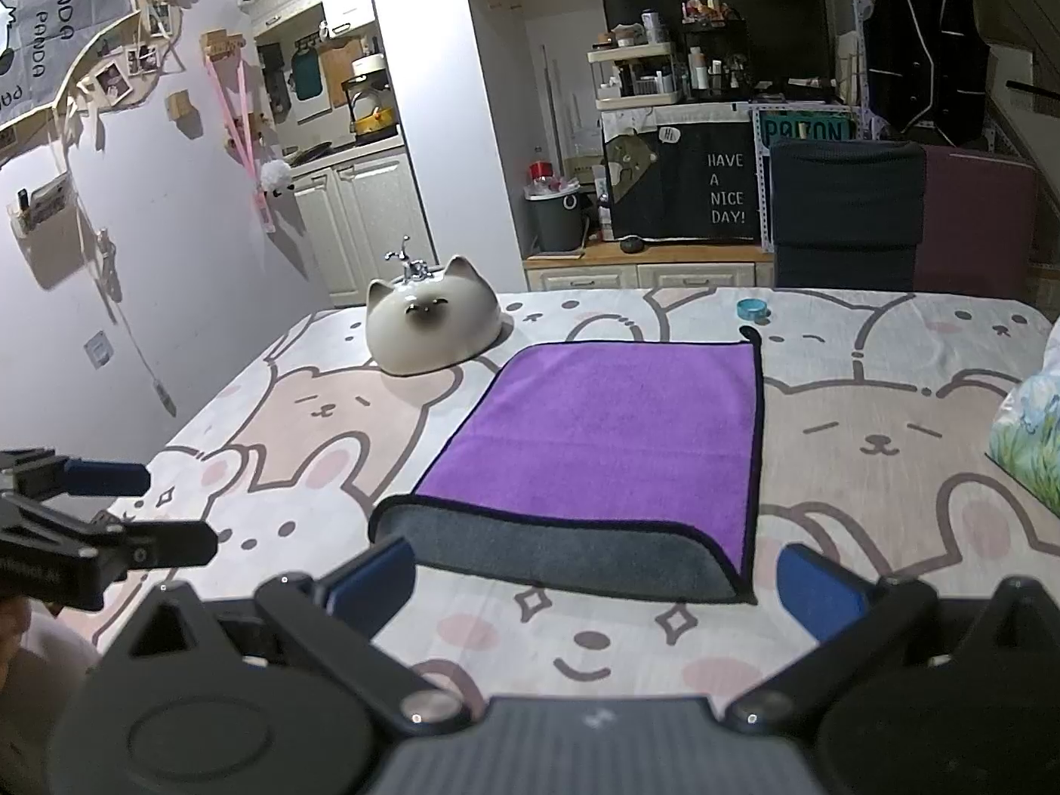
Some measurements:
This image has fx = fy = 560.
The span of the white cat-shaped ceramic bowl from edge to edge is 11 centimeters.
